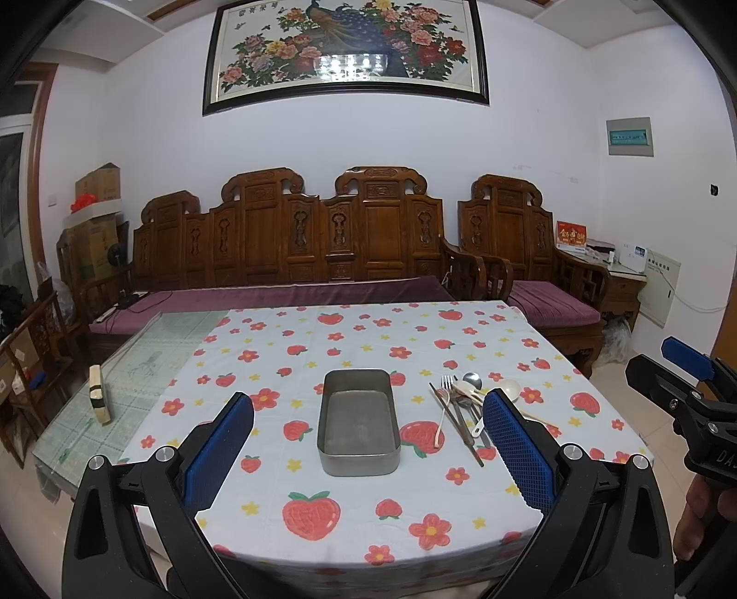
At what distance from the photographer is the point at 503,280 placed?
1.070 metres

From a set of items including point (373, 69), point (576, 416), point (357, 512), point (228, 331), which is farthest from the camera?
point (373, 69)

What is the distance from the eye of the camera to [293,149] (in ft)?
4.630

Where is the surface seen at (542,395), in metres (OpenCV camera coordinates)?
(0.379, 0.177, 0.511)

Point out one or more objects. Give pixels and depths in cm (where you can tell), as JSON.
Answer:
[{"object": "dark band", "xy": [98, 402]}, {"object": "strawberry-print cloth", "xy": [369, 507], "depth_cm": 32.4}, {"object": "empty rectangular metal tin", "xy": [358, 422], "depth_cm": 47.8}]

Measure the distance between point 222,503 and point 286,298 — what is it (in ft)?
3.640

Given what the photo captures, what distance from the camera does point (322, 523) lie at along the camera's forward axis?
11.74 inches

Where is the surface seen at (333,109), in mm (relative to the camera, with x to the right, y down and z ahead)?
(-200, -1181, 1325)

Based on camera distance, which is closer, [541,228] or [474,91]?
[474,91]

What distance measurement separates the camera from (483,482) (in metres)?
0.347

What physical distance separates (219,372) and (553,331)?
130.3cm

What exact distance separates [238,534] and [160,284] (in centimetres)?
183.2

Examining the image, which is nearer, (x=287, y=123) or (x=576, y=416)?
(x=576, y=416)

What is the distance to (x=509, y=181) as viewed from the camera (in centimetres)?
147.3

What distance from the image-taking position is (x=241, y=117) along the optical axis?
1.298 metres

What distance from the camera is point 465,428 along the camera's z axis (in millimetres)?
455

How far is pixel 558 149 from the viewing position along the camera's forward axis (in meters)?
1.386

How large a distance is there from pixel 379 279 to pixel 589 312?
3.798 ft
